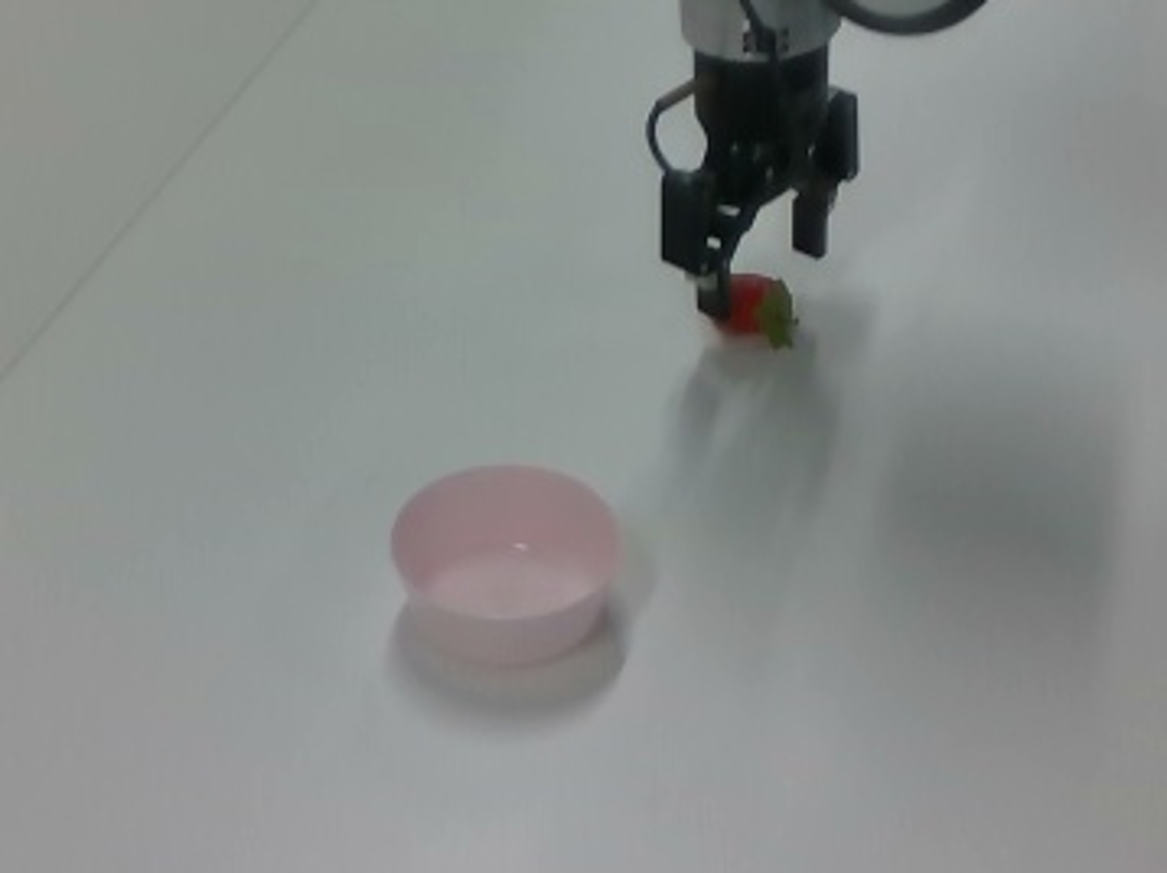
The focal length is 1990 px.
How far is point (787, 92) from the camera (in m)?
1.083
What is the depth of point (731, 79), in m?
1.085
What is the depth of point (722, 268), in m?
1.142
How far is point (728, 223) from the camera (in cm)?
113.5
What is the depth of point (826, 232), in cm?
120.1
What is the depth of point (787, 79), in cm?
107.9
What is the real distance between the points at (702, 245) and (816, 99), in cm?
10.2
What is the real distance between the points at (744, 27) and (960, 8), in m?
0.144
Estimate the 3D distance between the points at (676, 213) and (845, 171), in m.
0.134
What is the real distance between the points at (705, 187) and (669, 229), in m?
0.038
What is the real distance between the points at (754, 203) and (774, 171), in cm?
2.1
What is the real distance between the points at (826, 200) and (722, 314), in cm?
9.7
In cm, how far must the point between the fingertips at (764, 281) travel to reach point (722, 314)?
4.8
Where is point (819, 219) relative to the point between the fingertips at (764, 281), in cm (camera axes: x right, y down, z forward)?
3.3, -3.7, -0.1
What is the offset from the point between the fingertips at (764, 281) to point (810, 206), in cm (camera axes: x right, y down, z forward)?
2.8, -4.5, 0.1
